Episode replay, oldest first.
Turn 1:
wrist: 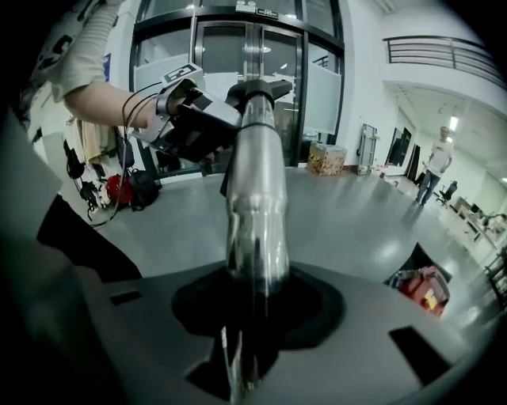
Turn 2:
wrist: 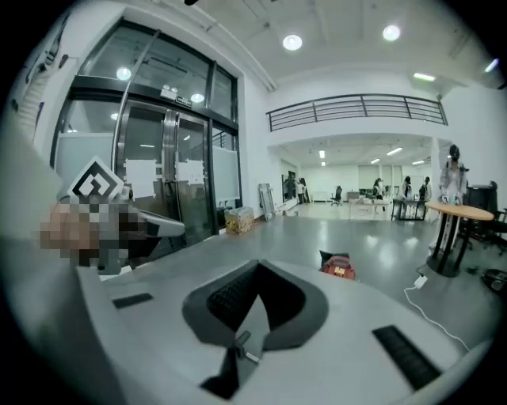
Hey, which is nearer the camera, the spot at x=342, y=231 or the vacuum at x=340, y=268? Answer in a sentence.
From the camera's viewpoint, the closer of the spot at x=342, y=231 and the vacuum at x=340, y=268 is the vacuum at x=340, y=268.
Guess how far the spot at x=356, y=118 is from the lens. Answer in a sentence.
In this image, the depth of the spot at x=356, y=118 is roughly 2.36 m.
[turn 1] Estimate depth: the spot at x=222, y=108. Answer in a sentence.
The spot at x=222, y=108 sits 0.13 m from the camera.
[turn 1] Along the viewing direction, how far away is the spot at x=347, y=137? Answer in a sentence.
From where the picture was taken, the spot at x=347, y=137 is about 1.87 m away.
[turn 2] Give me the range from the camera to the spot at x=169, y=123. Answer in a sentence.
The camera is separated from the spot at x=169, y=123 by 1.55 m.
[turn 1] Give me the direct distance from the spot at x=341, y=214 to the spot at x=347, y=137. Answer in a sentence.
The segment joining the spot at x=341, y=214 and the spot at x=347, y=137 has a length of 1.83 m.
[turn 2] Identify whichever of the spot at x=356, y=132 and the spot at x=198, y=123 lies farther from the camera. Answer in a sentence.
Of the two, the spot at x=356, y=132 and the spot at x=198, y=123, the farther is the spot at x=356, y=132.
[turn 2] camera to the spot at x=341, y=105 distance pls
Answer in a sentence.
Seen from the camera, the spot at x=341, y=105 lies at a depth of 2.59 m.
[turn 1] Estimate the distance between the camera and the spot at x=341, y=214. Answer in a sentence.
The picture puts the spot at x=341, y=214 at a depth of 1.13 m.
